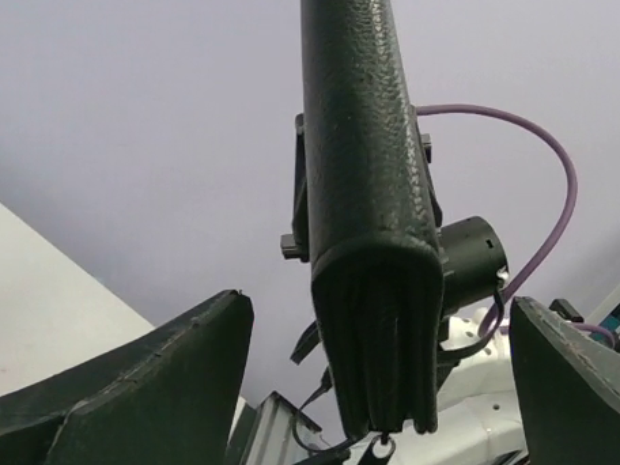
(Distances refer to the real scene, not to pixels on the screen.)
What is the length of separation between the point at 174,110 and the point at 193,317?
69.0 centimetres

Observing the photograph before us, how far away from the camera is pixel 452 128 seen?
787 mm

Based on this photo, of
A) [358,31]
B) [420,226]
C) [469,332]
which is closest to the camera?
[420,226]

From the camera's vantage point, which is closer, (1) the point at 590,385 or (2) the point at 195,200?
(1) the point at 590,385

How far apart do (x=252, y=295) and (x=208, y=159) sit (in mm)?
190

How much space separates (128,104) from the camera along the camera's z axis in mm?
783

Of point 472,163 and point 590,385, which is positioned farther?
point 472,163

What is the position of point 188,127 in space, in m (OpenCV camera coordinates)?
(-0.151, -0.134, 0.781)

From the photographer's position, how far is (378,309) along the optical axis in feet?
0.336

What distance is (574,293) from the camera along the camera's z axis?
83.2 cm

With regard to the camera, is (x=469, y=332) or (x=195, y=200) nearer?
(x=469, y=332)

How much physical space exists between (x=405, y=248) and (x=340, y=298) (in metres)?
0.015

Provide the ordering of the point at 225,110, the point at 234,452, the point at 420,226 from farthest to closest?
1. the point at 225,110
2. the point at 234,452
3. the point at 420,226

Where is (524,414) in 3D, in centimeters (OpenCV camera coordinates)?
(4.6, 3.9, 12.1)

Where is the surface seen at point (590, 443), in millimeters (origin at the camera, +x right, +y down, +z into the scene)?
(39, 30, 78)

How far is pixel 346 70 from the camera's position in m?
0.120

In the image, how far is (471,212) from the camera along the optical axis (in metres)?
0.818

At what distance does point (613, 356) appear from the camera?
9.1cm

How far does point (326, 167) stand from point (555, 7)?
76.2 centimetres

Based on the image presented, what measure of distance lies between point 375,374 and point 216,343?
1.35 inches

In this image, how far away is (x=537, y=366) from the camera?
0.109 metres

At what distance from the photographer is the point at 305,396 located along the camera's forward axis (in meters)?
0.857

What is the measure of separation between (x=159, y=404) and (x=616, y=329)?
80.4 cm
